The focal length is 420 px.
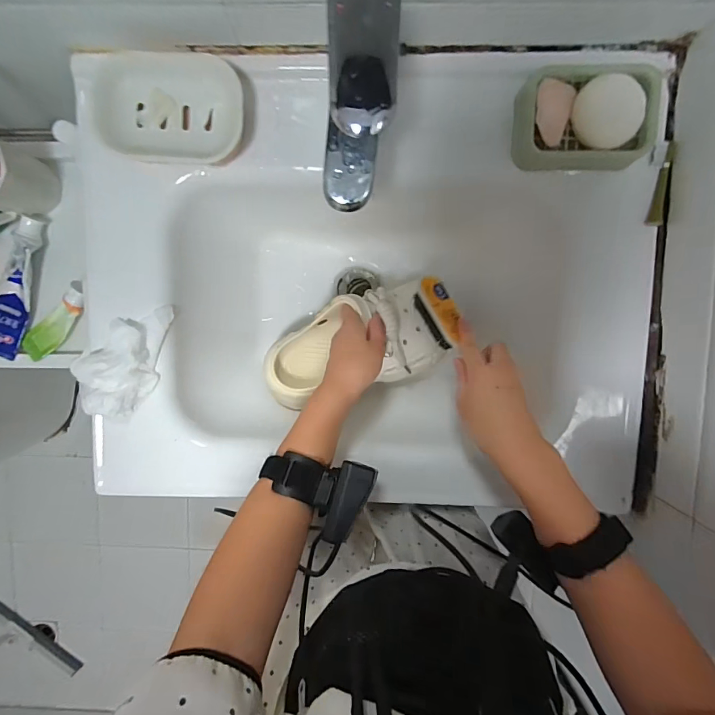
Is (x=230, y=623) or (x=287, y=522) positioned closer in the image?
(x=230, y=623)

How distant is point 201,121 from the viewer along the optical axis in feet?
1.344

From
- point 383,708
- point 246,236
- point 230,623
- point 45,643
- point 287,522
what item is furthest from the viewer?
point 45,643

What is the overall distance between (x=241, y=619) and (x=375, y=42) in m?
0.399

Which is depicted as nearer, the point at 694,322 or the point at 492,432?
the point at 492,432

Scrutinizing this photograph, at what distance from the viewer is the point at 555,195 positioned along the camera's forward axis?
42.7cm

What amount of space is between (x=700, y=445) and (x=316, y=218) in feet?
1.575

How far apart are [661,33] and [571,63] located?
87mm

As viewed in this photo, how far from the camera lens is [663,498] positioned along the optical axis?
44.6 centimetres

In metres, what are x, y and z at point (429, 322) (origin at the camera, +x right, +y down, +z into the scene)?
(0.078, -0.039, 0.463)

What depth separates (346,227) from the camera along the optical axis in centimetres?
55.8

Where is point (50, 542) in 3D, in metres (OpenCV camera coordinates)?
(-1.026, 0.618, 1.336)

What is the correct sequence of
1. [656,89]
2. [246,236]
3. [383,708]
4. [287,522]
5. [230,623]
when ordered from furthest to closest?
1. [246,236]
2. [656,89]
3. [287,522]
4. [230,623]
5. [383,708]

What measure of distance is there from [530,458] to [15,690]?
177.7 cm

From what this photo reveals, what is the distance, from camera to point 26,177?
1.701ft

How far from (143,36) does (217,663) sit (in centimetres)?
63.1

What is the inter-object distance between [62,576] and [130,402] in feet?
4.427

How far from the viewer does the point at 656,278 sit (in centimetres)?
44.6

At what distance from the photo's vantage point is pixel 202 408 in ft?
1.667

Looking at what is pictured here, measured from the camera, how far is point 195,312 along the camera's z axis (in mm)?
496

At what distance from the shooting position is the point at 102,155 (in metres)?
0.404

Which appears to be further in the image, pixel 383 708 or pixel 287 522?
pixel 287 522

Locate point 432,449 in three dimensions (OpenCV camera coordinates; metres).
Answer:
(0.092, 0.116, 0.527)
